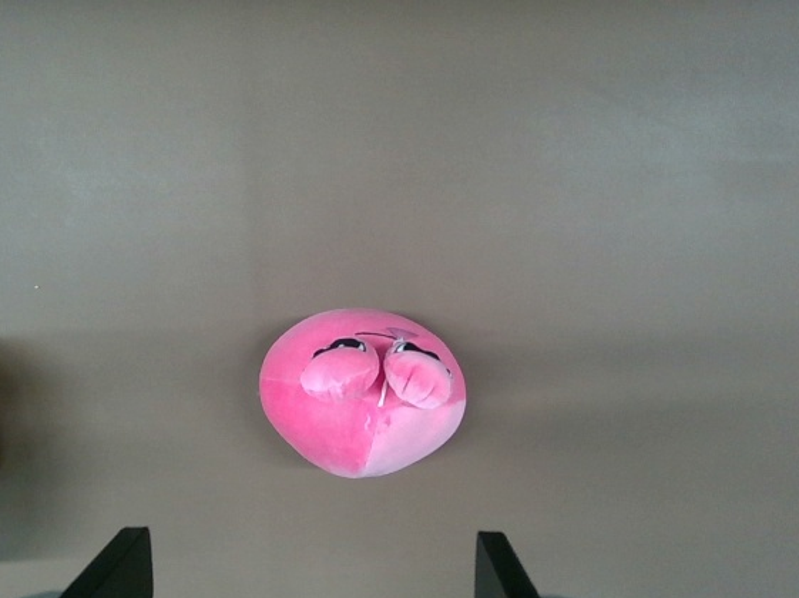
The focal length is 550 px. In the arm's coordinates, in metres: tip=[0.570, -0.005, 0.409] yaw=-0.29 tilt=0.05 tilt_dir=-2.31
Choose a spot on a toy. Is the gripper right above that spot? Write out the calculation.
Toy: pixel (322, 390)
Where the gripper would land: (344, 380)
Error right in the image ≈ -0.016 m
Error up in the image ≈ -0.009 m
Image right, in the arm's axes = (cos(yaw), sin(yaw)) = (cos(-0.29), sin(-0.29)) = (0.958, -0.286)
Image up, in the arm's axes = (-sin(yaw), cos(yaw)) = (0.286, 0.958)
Move = error right * image right + error up * image up = -0.016 * (0.958, -0.286) + (-0.009) * (0.286, 0.958) = (-0.018, -0.004) m
New position = tip + move = (0.570, -0.005) + (-0.018, -0.004) = (0.552, -0.009) m
Length of the move = sqrt((-0.018)^2 + (-0.004)^2) = 0.018 m
Lined up (within 0.02 m)? 0.018 < 0.02, so yes
